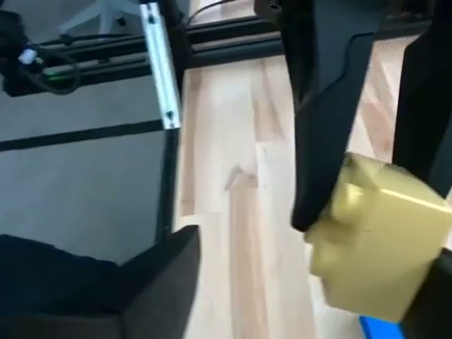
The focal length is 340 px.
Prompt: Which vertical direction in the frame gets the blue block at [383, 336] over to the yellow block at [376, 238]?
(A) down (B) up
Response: (B) up

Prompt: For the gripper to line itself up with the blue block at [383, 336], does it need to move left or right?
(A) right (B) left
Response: (A) right

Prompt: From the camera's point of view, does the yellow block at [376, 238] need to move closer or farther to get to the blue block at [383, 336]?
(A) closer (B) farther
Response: (B) farther

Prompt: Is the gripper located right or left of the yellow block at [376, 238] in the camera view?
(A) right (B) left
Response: (B) left

